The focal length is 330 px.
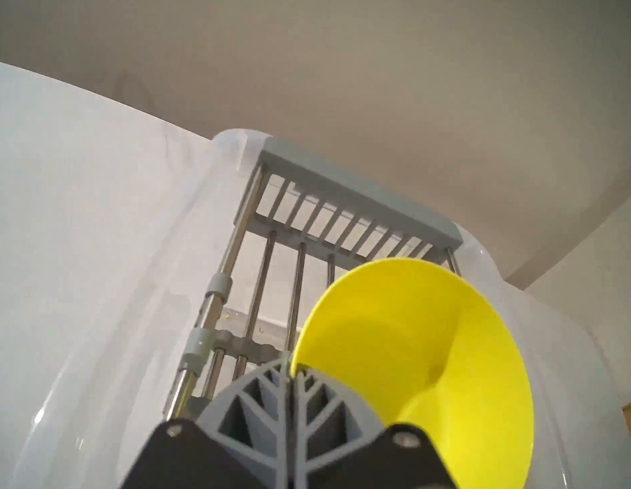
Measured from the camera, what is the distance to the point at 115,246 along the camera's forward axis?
41.0 cm

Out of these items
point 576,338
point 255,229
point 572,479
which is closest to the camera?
point 255,229

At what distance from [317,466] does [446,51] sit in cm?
95.4

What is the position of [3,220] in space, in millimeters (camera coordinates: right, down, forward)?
(-405, -38, 351)

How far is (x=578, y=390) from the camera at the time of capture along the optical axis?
703 mm

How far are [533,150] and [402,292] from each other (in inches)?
39.23

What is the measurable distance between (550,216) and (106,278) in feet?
4.123

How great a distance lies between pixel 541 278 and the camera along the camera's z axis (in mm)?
1220

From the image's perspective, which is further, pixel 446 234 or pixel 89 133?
pixel 89 133

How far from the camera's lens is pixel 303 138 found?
0.964 meters

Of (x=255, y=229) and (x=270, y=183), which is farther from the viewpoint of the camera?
(x=255, y=229)

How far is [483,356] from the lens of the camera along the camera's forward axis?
0.583 feet

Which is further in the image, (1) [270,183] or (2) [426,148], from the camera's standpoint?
(2) [426,148]

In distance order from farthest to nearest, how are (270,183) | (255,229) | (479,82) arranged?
(479,82) → (255,229) → (270,183)

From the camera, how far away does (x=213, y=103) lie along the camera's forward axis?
2.982 ft

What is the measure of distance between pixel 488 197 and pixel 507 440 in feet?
3.374

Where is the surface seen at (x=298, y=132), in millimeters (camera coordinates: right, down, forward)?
(-47, -325, 955)

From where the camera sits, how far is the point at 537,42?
74.2 centimetres

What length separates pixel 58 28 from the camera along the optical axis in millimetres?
750

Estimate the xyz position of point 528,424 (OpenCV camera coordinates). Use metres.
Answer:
(0.109, 0.088, 0.147)

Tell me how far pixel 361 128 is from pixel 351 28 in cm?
25.5

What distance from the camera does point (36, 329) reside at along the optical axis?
0.291m
